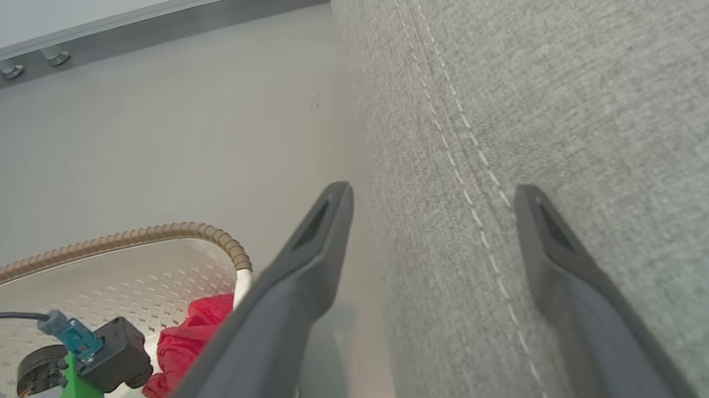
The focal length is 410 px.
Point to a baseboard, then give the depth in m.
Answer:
(135, 21), 0.725 m

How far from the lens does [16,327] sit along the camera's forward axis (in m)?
0.40

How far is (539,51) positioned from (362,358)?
1.204ft

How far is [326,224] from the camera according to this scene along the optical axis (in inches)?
3.72

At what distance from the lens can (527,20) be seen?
0.358 ft

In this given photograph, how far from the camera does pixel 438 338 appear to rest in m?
0.11

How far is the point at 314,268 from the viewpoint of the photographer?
85mm

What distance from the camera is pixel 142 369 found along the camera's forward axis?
0.985ft

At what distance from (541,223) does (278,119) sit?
54.9 centimetres

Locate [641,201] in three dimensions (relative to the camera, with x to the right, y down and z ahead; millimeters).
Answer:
(60, 1, 78)

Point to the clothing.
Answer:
[192,347]

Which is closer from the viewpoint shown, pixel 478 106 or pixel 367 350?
pixel 478 106

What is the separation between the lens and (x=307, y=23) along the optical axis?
2.287 feet

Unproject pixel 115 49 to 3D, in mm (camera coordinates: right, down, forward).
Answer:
(-434, -274, 784)

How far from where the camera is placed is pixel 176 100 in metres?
0.67

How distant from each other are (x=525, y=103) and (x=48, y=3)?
0.83 m

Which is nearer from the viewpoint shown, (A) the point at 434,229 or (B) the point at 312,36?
(A) the point at 434,229

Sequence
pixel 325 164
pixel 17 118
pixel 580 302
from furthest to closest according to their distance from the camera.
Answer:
pixel 17 118
pixel 325 164
pixel 580 302

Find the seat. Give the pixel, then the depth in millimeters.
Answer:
(679,71), 81 millimeters

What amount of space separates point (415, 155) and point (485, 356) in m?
0.06
